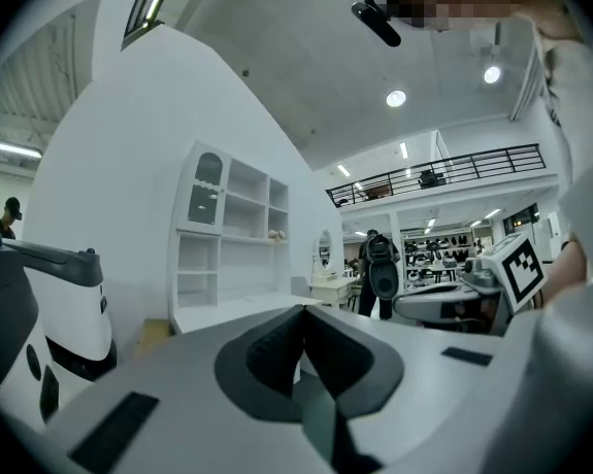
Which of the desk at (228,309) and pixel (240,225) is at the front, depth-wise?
desk at (228,309)
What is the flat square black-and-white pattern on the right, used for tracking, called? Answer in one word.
Marker
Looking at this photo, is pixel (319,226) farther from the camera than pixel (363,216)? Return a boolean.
False
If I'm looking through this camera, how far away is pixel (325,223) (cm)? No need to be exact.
255
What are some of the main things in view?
Shelving unit, people, balcony railing, ceiling lights, gripper
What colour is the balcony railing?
Black
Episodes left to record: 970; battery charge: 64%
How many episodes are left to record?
There are 970 episodes left to record.
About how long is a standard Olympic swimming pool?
A standard Olympic swimming pool is 50 metres long.
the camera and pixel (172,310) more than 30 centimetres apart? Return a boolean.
True
